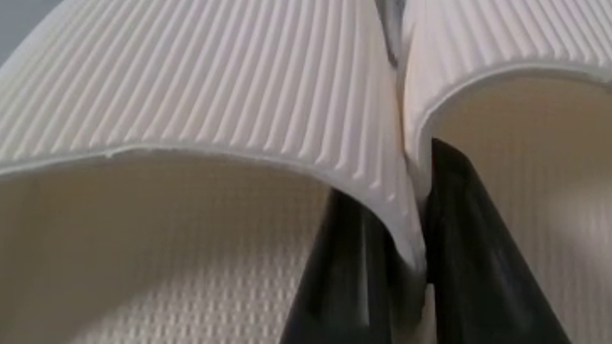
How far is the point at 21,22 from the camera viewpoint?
5.047 feet

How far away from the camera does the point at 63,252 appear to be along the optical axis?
19.5 centimetres

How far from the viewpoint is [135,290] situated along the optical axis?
199mm

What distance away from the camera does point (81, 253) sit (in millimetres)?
196

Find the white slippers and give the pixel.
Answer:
(216, 71)

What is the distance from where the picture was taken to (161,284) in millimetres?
200

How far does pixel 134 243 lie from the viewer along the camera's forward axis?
203 millimetres
